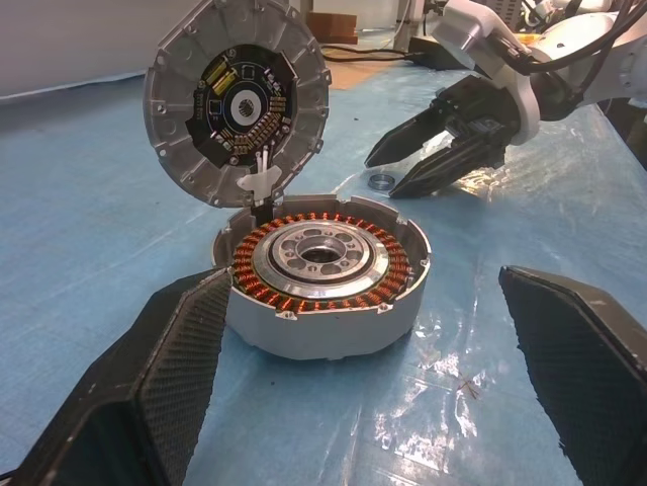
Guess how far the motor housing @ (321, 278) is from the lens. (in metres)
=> 0.167 m
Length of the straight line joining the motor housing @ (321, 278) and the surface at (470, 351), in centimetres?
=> 7.8 cm
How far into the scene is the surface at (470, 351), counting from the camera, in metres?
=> 0.183 m
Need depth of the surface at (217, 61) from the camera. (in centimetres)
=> 15.9 cm
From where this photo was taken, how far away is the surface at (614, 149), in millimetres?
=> 433 mm
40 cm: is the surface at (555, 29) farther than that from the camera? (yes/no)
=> No
